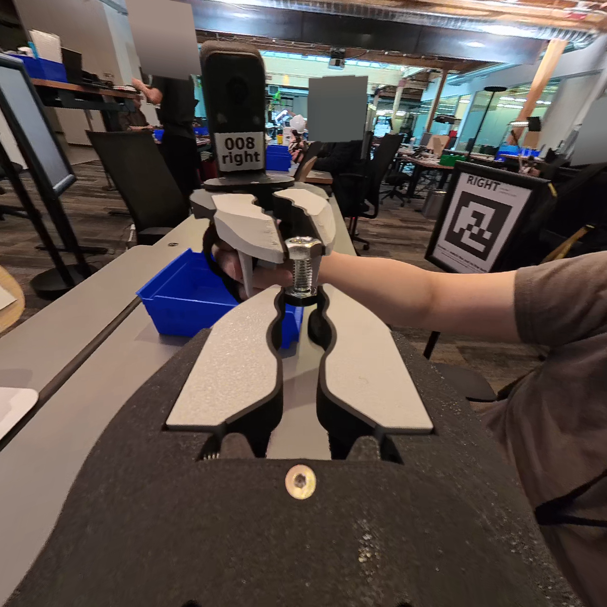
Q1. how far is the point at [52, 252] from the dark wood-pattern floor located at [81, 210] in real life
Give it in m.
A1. 2.01 meters.

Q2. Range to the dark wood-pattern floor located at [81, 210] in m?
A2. 3.14 meters.

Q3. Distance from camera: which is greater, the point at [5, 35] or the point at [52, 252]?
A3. The point at [5, 35].

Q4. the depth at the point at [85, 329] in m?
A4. 0.51 meters.

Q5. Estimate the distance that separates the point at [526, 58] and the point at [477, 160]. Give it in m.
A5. 2.26 meters.

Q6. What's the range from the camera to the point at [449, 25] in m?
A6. 4.22 meters.

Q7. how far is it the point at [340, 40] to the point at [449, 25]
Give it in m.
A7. 1.80 meters.

